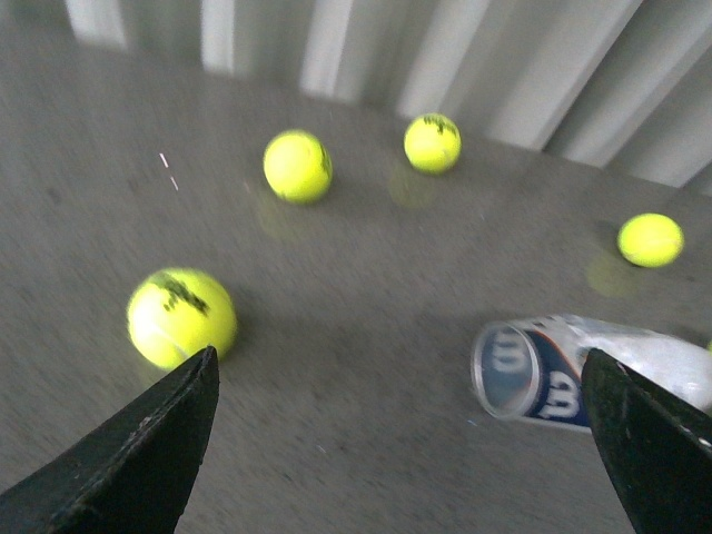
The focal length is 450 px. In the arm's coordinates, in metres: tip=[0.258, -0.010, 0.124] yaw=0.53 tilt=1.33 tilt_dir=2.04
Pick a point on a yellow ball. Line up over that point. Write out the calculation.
Yellow ball: pixel (181, 312)
Where the gripper would land: below the image
Error right in the image ~ -0.081 m
Error up in the image ~ 0.124 m
Image right, in the arm's axes = (cos(yaw), sin(yaw)) = (cos(0.53), sin(0.53)) = (0.863, 0.506)
Image up, in the arm's axes = (-sin(yaw), cos(yaw)) = (-0.506, 0.863)
Move = error right * image right + error up * image up = -0.081 * (0.863, 0.506) + 0.124 * (-0.506, 0.863) = (-0.133, 0.066) m
New position = tip + move = (0.258, -0.010) + (-0.133, 0.066) = (0.125, 0.056) m
Length of the move = sqrt((-0.133)**2 + 0.066**2) = 0.148 m
Already lined up (within 0.02 m)? 0.148 >= 0.02, so no
